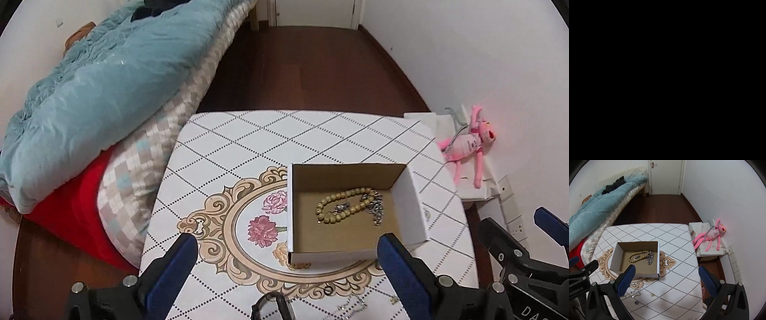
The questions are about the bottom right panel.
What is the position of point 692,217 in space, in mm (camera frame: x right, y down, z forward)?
(450, -478, 1244)

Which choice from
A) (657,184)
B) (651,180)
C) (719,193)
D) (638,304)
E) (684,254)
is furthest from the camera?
(657,184)

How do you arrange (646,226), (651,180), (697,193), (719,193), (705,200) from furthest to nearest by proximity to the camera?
(651,180) → (697,193) → (705,200) → (719,193) → (646,226)

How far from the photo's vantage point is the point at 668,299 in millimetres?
211

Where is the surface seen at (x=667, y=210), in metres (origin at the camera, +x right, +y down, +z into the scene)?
(0.004, -0.623, 1.317)

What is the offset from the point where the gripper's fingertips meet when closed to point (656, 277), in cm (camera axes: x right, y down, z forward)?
(-3.7, 7.7, 11.0)

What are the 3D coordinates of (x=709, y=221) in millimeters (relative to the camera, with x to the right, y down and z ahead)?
(509, -263, 787)

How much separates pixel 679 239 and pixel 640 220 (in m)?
0.95

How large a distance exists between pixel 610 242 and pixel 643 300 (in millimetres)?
338

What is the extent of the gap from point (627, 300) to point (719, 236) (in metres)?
0.84

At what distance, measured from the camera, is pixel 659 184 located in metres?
1.58

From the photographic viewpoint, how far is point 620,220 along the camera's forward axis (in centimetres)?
111.5

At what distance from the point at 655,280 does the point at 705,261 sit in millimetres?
679

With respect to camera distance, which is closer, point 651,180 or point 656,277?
point 656,277

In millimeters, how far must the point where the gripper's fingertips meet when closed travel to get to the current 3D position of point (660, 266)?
166

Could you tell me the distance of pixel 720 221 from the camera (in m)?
0.64

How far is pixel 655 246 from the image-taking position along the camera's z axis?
11.45 inches

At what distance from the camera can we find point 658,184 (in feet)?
5.21

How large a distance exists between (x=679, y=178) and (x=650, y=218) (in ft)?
4.86

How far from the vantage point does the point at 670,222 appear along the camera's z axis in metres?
1.11

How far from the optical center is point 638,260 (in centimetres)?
28.8

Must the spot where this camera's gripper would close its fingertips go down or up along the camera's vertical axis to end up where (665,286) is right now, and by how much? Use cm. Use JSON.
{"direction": "down", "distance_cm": 11.6}

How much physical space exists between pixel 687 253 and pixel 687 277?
10.8cm

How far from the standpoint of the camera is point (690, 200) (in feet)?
4.55

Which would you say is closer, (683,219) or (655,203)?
(683,219)

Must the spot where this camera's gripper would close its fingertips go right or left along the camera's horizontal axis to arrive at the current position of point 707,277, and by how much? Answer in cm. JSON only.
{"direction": "right", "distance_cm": 4.8}
